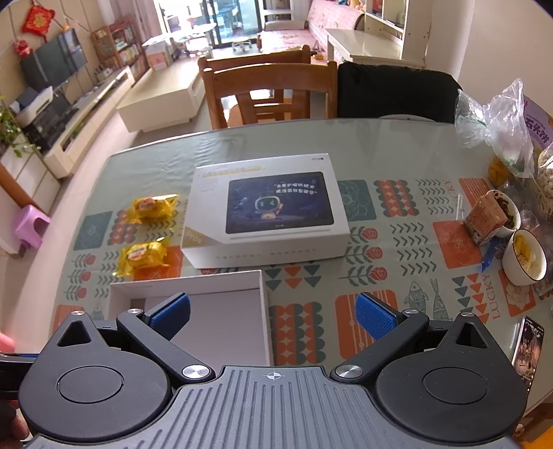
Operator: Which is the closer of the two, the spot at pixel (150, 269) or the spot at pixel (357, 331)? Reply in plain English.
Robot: the spot at pixel (357, 331)
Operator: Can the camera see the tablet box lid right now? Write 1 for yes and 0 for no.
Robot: 1
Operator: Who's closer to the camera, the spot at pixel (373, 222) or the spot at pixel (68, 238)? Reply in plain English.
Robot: The spot at pixel (373, 222) sits closer.
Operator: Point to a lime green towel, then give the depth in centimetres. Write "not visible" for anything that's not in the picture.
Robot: not visible
